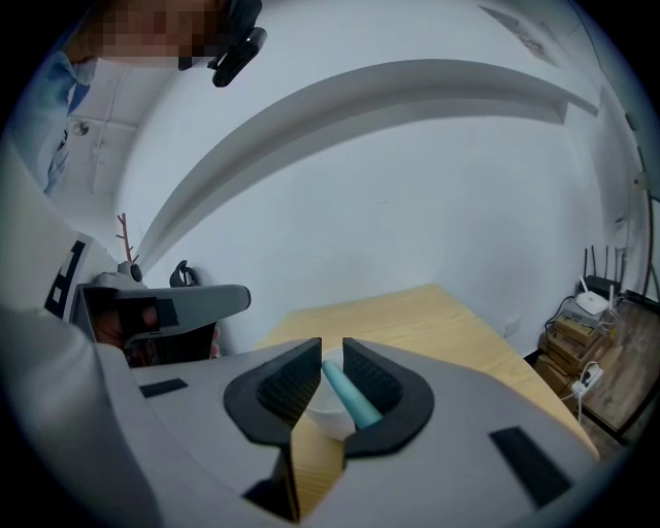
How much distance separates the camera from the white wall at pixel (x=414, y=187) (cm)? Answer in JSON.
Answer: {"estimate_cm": 46.8}
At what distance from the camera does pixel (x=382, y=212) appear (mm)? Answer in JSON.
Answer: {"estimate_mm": 510}
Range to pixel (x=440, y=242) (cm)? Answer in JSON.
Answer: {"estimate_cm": 48.2}
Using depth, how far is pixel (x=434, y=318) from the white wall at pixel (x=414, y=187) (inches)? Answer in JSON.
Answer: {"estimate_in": 16.5}
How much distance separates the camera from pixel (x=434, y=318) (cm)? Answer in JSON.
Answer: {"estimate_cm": 32.1}
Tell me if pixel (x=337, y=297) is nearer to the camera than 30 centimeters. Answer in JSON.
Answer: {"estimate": false}
